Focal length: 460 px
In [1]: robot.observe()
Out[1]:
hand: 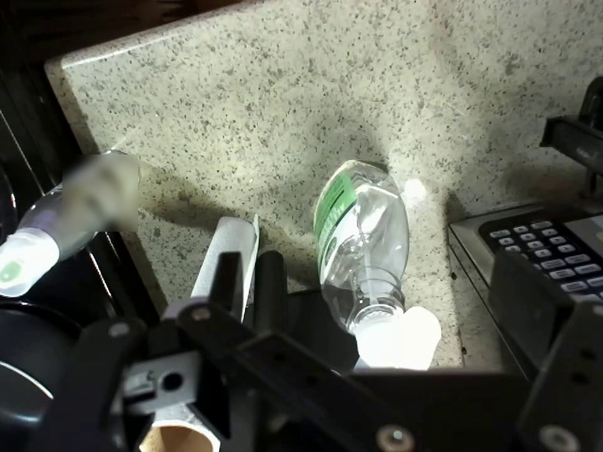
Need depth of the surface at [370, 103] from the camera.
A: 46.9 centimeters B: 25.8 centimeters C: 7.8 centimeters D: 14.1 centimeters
A

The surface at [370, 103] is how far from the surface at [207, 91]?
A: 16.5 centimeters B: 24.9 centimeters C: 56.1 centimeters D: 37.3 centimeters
A

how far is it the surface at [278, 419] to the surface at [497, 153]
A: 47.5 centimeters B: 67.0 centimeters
A

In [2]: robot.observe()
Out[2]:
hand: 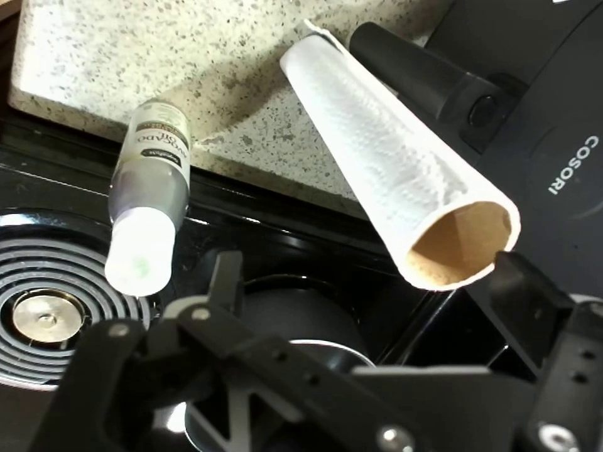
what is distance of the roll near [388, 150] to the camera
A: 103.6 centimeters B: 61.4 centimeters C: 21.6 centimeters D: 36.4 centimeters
C

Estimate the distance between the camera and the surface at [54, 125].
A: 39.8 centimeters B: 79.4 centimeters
A

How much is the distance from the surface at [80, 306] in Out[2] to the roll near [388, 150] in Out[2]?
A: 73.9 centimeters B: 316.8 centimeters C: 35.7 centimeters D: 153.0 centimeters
C

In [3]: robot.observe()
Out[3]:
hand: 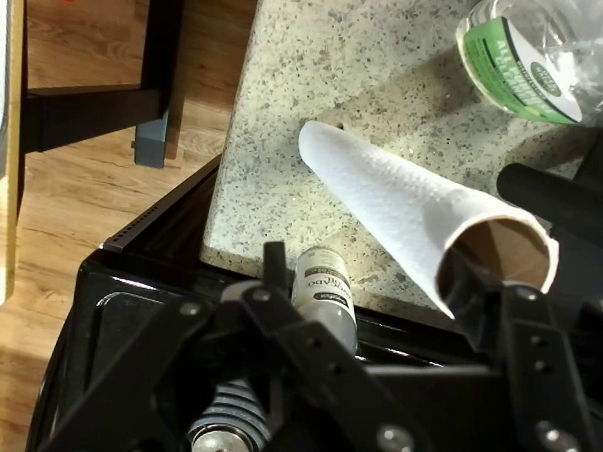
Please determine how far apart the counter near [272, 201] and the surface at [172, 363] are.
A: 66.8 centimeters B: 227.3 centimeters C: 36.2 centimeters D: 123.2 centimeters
C

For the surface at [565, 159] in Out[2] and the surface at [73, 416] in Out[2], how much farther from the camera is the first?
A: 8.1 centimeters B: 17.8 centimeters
B

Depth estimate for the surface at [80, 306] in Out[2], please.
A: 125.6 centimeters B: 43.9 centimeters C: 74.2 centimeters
B

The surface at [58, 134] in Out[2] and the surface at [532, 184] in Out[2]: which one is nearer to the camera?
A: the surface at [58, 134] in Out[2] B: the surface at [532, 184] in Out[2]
B

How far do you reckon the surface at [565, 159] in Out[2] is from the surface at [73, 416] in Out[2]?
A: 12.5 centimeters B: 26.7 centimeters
B

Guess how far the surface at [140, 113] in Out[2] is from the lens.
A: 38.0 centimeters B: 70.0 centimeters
A

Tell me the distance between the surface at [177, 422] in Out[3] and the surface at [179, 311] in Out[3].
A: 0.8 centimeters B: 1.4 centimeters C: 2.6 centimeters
C

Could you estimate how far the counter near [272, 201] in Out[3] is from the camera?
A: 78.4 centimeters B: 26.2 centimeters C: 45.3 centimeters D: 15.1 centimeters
C

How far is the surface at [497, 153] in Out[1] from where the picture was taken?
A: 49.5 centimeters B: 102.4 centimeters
A

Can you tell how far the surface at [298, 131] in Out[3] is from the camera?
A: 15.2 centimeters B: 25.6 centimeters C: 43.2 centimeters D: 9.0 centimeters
C

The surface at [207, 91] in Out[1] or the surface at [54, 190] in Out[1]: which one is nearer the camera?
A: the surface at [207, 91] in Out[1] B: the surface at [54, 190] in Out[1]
B

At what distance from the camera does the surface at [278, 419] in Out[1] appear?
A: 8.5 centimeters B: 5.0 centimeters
A

